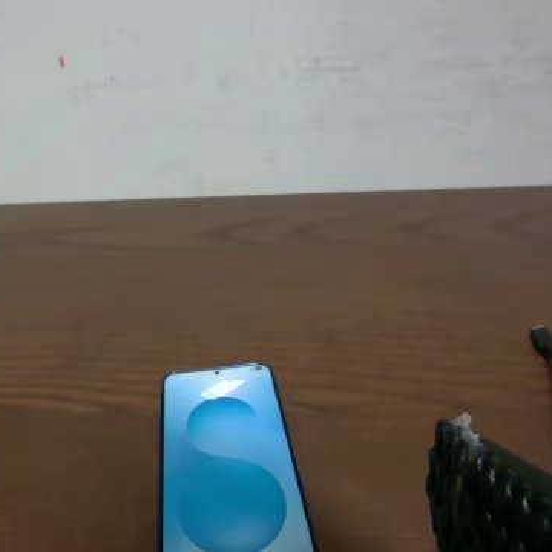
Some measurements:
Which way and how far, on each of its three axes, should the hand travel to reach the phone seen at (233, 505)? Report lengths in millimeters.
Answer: The phone is 15 mm to the right, 139 mm down and 101 mm forward.
